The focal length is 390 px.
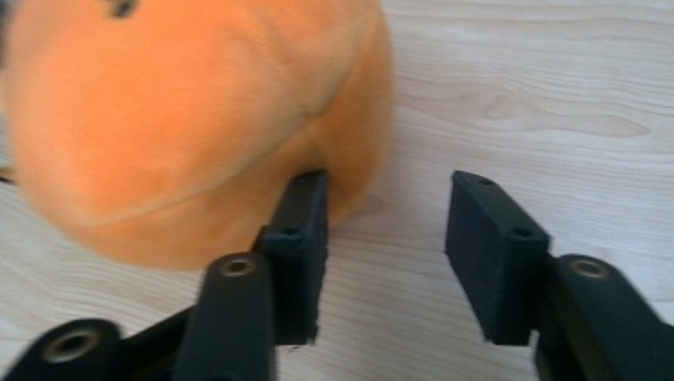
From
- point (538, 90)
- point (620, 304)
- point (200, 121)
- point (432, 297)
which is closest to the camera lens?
point (620, 304)

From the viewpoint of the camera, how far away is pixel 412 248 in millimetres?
153

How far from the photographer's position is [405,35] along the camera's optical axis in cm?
20.3

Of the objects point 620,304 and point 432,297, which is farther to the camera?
point 432,297

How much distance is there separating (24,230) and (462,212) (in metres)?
0.209

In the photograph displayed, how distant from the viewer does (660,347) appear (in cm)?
5.1

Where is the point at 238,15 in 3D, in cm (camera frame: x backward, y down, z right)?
(-10.1, -4.5, -2.5)

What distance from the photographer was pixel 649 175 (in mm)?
147

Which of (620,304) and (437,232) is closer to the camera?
(620,304)

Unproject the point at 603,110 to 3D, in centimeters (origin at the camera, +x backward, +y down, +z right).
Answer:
(-16.2, -3.4, 11.4)

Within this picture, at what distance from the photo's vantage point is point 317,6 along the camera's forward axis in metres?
0.107

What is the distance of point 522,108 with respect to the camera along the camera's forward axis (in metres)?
0.171

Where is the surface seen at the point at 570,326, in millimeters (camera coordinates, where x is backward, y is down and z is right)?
(-60, 21, 37)

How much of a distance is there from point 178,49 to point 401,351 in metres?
0.118

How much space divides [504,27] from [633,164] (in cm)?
9.0

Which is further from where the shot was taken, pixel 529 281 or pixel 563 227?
pixel 563 227

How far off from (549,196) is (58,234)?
221 mm

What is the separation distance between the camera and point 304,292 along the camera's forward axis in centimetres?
7.5

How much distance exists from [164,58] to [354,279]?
3.92 inches

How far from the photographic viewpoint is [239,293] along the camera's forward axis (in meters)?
0.063

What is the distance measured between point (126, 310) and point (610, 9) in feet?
0.861

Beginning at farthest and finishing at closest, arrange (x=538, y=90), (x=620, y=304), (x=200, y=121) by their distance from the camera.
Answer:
(x=538, y=90) > (x=200, y=121) > (x=620, y=304)

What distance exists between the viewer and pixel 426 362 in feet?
0.440
